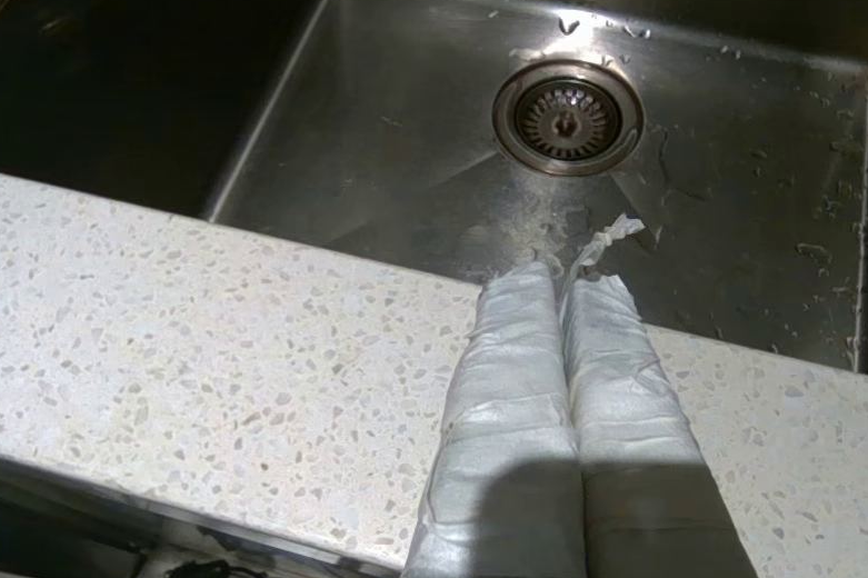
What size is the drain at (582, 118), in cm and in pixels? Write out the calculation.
Physical size ~ 11.1 cm
Edges: (494, 118), (640, 118)
Size in pixels = 640 - 494 = 146 px
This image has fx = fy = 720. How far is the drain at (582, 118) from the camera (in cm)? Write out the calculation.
Distance = focal length * physical size / size in pixels = 720 * 11.1 / 146 = 54.7 cm
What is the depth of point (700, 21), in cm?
55.8
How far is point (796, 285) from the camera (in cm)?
47.9
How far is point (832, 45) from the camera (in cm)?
53.8
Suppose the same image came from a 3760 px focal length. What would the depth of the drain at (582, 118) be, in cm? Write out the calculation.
Distance = focal length * physical size / size in pixels = 3760 * 11.1 / 146 = 285.9 cm
